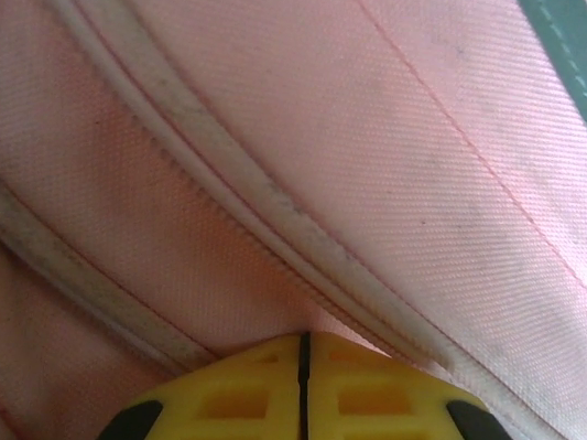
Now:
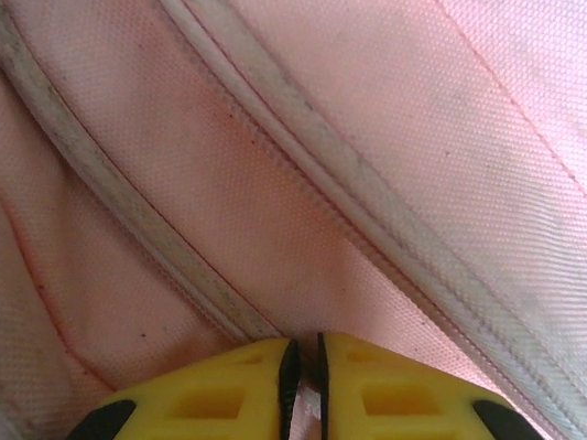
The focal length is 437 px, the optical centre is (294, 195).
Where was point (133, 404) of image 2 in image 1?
on the gripper
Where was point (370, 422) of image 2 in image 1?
on the gripper
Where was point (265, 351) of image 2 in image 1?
on the gripper
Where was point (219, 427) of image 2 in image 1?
on the gripper
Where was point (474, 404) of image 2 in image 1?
on the gripper
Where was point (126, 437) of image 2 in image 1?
on the gripper
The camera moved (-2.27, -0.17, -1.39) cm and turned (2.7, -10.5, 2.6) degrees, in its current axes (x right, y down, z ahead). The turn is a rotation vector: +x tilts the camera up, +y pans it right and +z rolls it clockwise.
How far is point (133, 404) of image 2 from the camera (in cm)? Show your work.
Match in image 1: it moves with the camera, so can't triangulate
Depth ~ 6.3 cm
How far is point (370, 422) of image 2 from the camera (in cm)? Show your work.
Match in image 1: it moves with the camera, so can't triangulate
Depth ~ 5.9 cm
